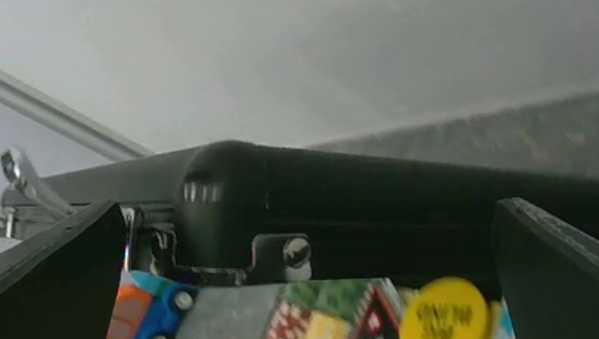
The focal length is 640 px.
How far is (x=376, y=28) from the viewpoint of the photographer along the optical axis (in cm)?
39.8

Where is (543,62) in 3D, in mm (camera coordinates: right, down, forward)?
(143, -63, 366)

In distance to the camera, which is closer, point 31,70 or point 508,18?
point 508,18

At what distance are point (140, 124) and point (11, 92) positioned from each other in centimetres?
16.5

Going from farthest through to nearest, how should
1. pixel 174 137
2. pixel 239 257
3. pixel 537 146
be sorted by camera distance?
1. pixel 174 137
2. pixel 537 146
3. pixel 239 257

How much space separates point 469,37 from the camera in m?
0.371

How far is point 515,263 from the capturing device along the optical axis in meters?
0.134

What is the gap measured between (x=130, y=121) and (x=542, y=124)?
1.734ft

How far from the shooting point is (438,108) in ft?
1.514

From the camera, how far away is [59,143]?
2.686 feet

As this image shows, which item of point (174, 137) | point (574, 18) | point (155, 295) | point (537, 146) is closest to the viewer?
point (574, 18)

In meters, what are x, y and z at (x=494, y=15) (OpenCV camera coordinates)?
(0.107, -0.085, 0.343)

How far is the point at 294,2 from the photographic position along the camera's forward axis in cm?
40.6

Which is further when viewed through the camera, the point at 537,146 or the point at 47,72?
the point at 47,72

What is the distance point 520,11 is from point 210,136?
0.442 m

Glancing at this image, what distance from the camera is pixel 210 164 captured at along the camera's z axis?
0.136 meters

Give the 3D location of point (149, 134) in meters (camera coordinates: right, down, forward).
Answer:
(-0.185, -0.044, 0.792)

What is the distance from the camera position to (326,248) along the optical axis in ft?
0.475

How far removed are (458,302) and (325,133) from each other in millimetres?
285

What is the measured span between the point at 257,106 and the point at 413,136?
16.3 centimetres

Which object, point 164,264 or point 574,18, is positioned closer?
point 164,264

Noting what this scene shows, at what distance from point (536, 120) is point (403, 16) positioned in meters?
0.107

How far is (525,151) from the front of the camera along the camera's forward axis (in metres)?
0.391
